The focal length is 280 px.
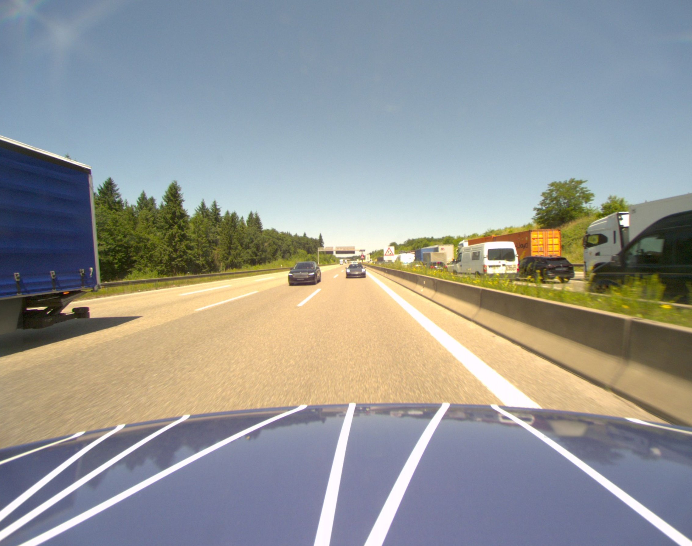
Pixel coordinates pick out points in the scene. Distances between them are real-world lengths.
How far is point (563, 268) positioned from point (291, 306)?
14885 millimetres

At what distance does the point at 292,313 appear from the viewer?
9205 mm

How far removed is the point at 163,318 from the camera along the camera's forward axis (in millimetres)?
9169

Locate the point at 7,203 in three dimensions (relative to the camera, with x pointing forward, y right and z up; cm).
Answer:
(521, -619, 127)

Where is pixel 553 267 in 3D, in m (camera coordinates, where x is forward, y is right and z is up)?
(14.97, 11.48, 0.30)

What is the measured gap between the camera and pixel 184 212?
250 feet

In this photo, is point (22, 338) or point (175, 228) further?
point (175, 228)

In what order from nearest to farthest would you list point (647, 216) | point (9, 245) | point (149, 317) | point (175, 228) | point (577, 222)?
1. point (9, 245)
2. point (149, 317)
3. point (647, 216)
4. point (577, 222)
5. point (175, 228)

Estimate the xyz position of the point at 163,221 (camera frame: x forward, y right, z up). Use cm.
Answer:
(7407, -4818, 1374)

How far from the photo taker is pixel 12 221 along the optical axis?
208 inches

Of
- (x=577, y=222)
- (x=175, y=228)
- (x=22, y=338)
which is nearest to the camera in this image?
(x=22, y=338)

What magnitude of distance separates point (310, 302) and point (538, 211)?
49.3 m

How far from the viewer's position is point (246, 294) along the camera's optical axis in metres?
15.5

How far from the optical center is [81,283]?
6.57 m

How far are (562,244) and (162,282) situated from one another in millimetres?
31221

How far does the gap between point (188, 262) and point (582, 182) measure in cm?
8805

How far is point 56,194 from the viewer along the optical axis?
6.05m

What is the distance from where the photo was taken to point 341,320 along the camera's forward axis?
25.5ft

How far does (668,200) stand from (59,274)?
21.5 meters

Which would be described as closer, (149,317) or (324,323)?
(324,323)

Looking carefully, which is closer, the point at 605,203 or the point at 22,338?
the point at 22,338

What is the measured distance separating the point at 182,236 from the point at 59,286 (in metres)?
81.2

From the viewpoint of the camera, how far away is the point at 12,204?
5.27 metres
